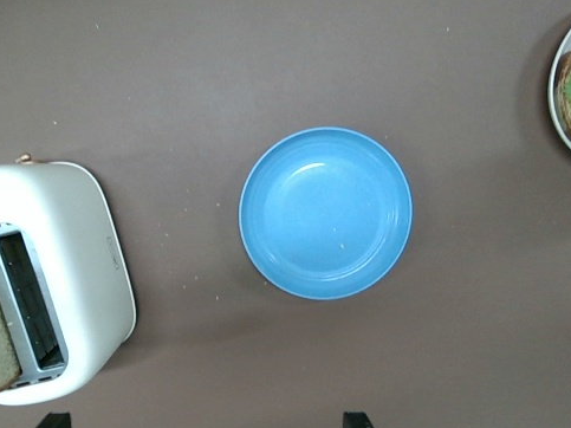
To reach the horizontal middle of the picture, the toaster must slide right.
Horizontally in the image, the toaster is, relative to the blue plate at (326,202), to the left.
